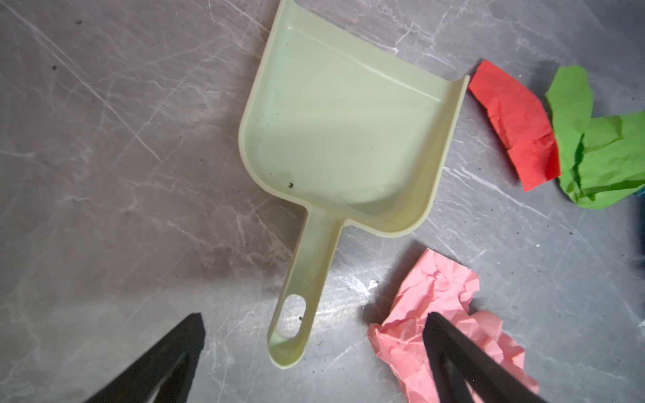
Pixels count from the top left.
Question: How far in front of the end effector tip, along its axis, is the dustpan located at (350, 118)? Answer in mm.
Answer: 98

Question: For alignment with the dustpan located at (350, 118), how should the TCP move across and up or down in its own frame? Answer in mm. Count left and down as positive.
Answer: -26, -64

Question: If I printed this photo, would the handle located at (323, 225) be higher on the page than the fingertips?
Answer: yes

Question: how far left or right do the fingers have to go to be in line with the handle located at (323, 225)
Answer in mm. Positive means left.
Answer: -6

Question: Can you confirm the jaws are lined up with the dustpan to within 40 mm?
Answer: no

